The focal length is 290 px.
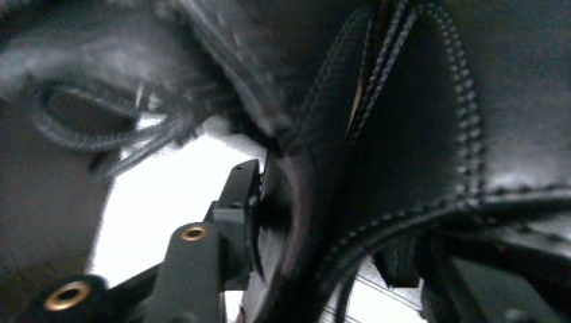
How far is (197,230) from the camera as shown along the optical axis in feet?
0.233

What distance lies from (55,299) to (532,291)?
0.089 m

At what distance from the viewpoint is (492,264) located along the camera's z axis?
0.062 meters

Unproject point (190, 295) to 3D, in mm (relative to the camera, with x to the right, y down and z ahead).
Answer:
(-17, 24, 52)

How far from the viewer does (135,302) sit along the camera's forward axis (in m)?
0.060

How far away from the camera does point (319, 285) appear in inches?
2.90

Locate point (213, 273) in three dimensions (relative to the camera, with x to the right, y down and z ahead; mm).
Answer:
(-14, 22, 57)

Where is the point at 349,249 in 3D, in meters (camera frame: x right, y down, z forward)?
(0.016, 0.021, 0.071)

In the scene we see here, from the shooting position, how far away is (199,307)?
5.0 centimetres

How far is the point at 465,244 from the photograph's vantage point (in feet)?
0.223

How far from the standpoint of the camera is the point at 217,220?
0.078 m

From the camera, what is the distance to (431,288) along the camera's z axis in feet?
0.230

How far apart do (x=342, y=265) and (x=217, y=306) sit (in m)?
0.034

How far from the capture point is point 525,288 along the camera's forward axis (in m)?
0.056
